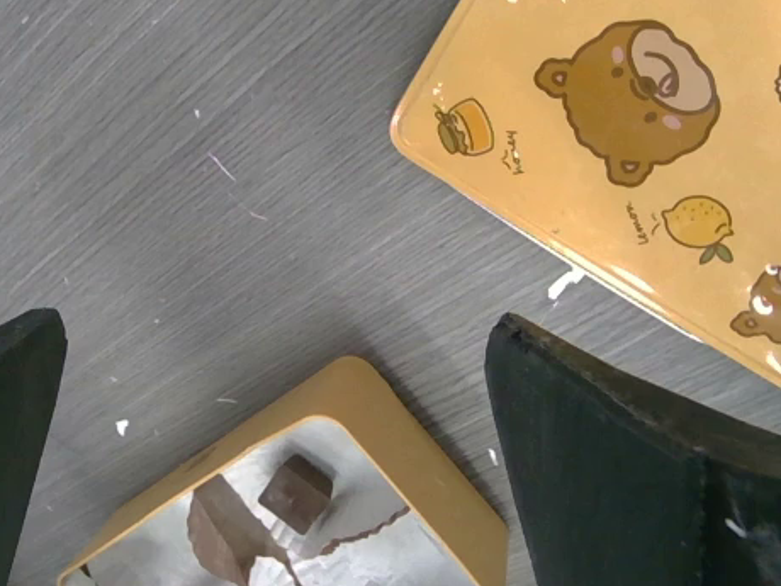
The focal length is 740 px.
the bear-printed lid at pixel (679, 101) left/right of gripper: Right
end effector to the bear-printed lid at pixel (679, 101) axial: 11 cm
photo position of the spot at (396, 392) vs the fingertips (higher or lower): Lower
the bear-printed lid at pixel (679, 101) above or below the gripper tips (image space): Above
